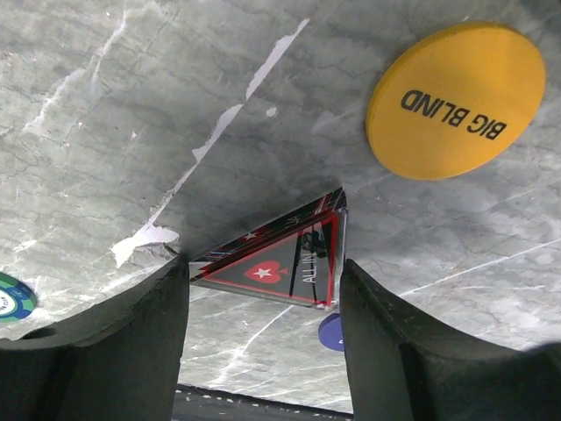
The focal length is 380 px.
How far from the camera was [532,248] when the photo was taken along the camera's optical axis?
0.16 metres

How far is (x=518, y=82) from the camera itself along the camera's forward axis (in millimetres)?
100

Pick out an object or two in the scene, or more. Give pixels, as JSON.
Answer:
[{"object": "blue disc", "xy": [332, 331]}]

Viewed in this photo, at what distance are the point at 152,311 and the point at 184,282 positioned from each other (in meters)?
0.03

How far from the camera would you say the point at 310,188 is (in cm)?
12.6

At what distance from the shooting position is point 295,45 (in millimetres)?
91

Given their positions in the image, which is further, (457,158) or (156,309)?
(457,158)

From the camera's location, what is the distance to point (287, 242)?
0.428 feet

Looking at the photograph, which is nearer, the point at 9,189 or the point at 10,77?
the point at 10,77

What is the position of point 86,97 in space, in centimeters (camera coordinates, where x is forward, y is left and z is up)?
(9.7, 5.0, 2.9)

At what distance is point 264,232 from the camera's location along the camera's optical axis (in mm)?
135

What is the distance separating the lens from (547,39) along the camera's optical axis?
94 mm

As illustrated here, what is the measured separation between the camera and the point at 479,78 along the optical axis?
9.8 centimetres

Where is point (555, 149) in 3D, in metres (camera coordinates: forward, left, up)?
(0.121, -0.089, 0.020)

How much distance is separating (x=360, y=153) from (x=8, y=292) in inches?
5.88

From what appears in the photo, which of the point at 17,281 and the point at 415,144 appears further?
the point at 17,281

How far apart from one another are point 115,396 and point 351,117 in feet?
0.29

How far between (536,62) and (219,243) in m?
0.11
